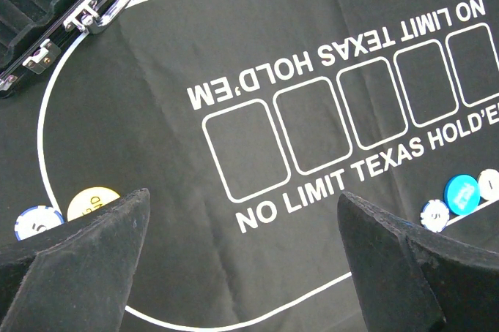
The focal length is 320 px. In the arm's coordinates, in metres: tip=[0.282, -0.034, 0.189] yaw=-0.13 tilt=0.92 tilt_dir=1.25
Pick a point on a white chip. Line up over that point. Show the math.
White chip: at (434, 213)
Where the gripper would land: (201, 179)
Offset right in the picture ≈ 0.279 m
Offset up in the picture ≈ -0.042 m
Picture right, in the arm's axes = (cos(yaw), sin(yaw)) = (cos(-0.13), sin(-0.13)) = (0.992, -0.130)
Picture up, in the arm's axes = (-sin(yaw), cos(yaw)) = (0.130, 0.992)
Move = offset right × picture right + offset up × picture up = 0.279 × (0.992, -0.130) + (-0.042) × (0.130, 0.992) = (0.271, -0.078) m
Goal = tip + move = (0.282, -0.034) + (0.271, -0.078) = (0.553, -0.112) m
Length of the move = √(0.271² + (-0.078)²) = 0.282 m
Lined up to begin with (within 0.02 m)? 0.282 ≥ 0.02, so no
